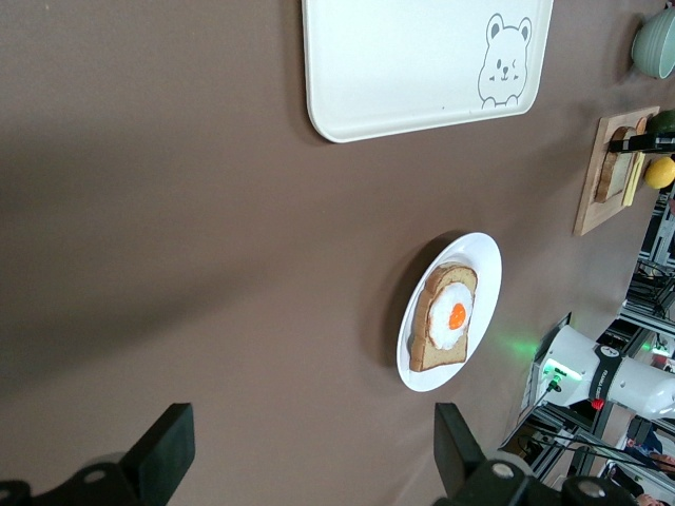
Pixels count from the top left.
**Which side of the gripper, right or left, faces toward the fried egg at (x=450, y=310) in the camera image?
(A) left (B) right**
(B)

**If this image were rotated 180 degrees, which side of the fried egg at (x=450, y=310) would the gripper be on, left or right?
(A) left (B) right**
(B)

